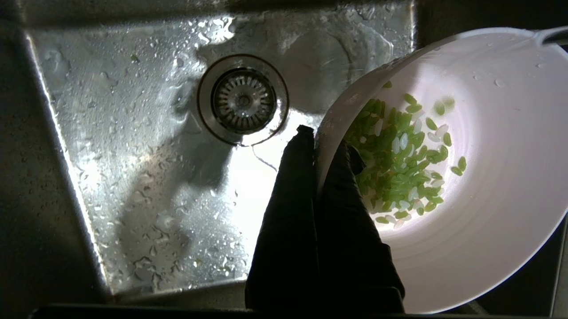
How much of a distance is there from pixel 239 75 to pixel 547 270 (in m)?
0.369

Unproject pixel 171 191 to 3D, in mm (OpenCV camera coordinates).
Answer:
(-157, 36, 396)

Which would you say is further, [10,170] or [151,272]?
[151,272]

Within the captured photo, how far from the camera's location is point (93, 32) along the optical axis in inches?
12.92

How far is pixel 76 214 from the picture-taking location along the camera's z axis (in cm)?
38.8

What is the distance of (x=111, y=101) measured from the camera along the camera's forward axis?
0.355 m

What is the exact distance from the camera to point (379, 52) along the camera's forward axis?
0.374 m

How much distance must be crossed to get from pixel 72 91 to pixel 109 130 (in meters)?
0.060

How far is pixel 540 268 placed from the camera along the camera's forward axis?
253mm

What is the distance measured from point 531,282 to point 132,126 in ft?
1.511

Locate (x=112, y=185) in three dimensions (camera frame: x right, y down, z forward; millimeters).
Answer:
(-233, 27, 385)

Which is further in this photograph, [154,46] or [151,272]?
[151,272]

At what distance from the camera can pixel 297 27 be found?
1.165 ft

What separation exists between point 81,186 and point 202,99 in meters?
0.200

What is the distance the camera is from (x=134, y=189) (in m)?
0.390

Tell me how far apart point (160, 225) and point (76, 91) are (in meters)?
0.201

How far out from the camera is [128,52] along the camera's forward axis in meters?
0.340

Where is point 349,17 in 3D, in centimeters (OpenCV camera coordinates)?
(7.9, -18.4, 35.8)

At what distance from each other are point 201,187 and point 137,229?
0.365ft

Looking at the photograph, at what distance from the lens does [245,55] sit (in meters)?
0.358

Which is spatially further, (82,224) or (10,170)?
(82,224)
